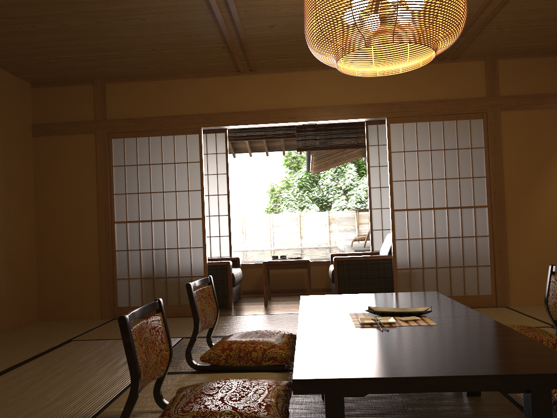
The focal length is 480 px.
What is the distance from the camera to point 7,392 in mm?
2729

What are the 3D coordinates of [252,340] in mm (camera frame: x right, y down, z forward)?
(-162, 769, 3033)

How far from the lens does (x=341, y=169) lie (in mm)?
17772

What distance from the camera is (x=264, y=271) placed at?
5.47m

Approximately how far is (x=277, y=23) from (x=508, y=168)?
2692mm

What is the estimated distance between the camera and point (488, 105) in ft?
15.7

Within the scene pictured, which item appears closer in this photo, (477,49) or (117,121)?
(477,49)

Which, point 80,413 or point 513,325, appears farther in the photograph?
point 513,325

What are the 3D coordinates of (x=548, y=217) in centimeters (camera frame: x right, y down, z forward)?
(266, -1, 475)

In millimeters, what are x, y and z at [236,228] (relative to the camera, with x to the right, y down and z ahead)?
(-1102, 256, 12770)

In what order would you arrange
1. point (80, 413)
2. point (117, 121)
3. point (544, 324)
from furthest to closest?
point (117, 121)
point (544, 324)
point (80, 413)

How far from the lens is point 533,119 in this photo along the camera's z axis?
4.78m

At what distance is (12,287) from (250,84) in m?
3.07

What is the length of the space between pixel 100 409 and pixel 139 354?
0.66 metres

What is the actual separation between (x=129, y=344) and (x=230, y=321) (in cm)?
276

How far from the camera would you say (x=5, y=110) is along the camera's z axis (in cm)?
464

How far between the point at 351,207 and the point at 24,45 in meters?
13.3

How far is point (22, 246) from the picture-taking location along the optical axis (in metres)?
4.83

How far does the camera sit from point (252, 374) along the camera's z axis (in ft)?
9.42

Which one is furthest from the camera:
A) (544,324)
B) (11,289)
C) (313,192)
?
(313,192)

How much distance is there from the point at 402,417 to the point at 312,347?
0.55 metres

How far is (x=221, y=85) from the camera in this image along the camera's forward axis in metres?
4.98

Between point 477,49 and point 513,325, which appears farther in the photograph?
point 477,49
